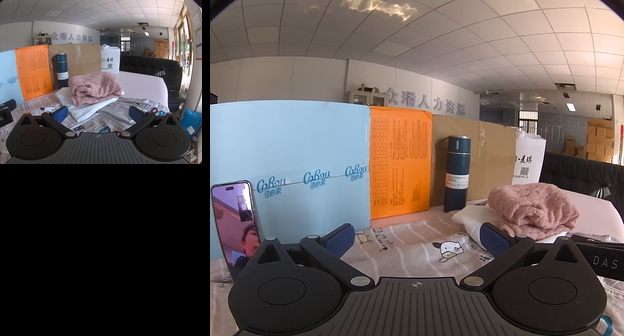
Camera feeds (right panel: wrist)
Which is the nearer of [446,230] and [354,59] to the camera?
[446,230]

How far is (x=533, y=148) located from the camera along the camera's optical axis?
2.592ft

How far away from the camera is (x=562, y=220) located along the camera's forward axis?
31.4 cm

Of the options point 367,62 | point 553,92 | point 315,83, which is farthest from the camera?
point 553,92

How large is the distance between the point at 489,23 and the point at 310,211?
299.8cm

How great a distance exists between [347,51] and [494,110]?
5.080m

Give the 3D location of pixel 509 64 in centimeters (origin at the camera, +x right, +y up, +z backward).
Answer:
(193.3, 238.0, -323.4)

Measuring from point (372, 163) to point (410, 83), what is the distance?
4.604 m

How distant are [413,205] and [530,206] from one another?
321mm

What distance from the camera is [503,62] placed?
125.99 inches

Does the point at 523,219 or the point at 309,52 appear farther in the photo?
the point at 309,52

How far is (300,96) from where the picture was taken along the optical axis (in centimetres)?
306.1

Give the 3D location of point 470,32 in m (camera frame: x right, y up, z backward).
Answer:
(0.794, 2.235, -2.259)

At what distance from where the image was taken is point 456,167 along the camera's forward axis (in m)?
0.519

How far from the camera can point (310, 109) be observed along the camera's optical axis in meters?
0.284

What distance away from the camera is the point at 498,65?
11.118ft

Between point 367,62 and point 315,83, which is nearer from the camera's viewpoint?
point 315,83

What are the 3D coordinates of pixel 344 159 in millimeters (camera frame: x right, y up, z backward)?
(-142, 36, -356)

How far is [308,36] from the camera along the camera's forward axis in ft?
7.045

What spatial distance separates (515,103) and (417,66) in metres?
3.419

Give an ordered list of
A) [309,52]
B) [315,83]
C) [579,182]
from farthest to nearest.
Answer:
1. [315,83]
2. [309,52]
3. [579,182]

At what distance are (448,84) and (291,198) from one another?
5.760 m

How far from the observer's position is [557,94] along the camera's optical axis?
13.209 feet
